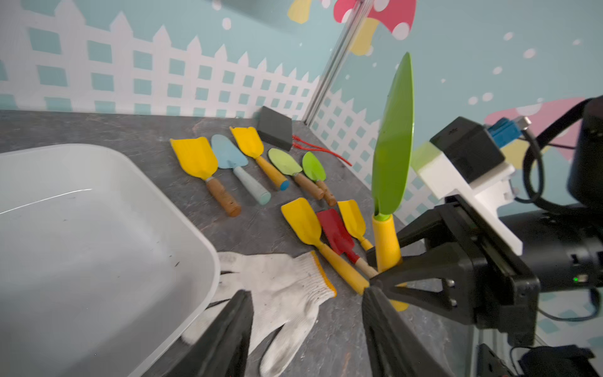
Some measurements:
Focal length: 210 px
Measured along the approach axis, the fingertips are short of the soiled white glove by 15.2 cm.
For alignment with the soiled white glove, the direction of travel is left.
